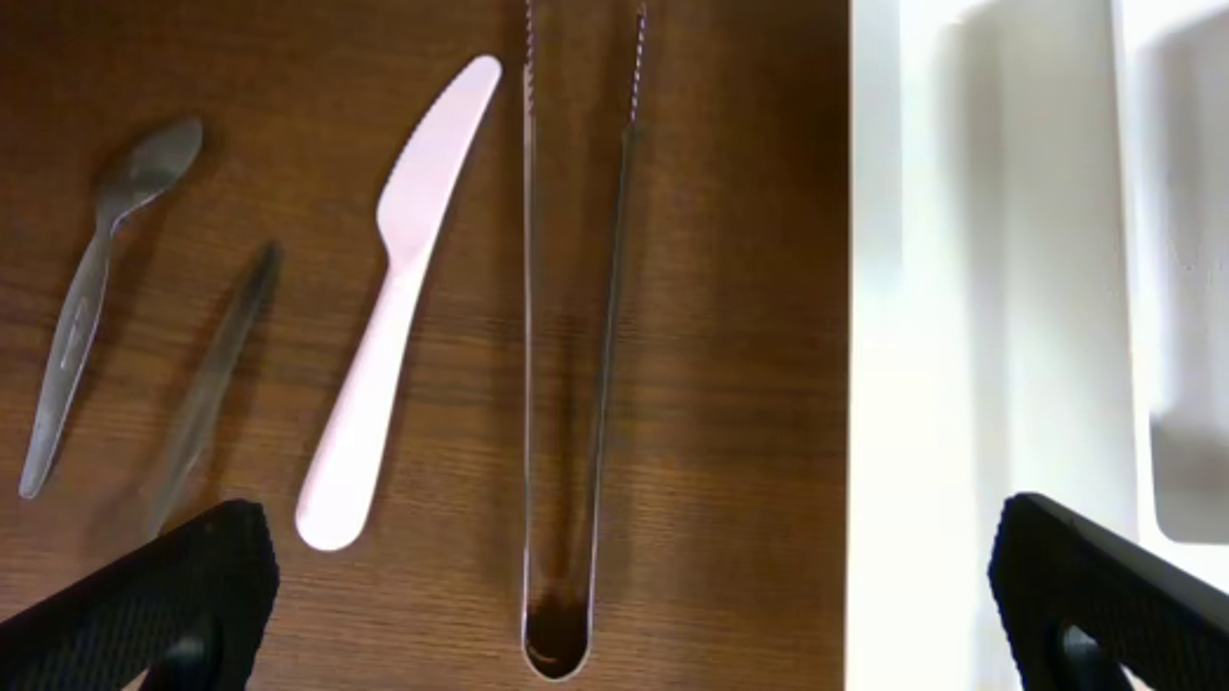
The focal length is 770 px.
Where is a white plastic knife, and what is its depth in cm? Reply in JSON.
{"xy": [391, 341], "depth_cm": 25.1}
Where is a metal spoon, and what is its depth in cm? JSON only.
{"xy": [92, 287], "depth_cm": 24.6}
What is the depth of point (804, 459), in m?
0.263
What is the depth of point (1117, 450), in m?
0.232
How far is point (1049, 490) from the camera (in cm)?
25.5
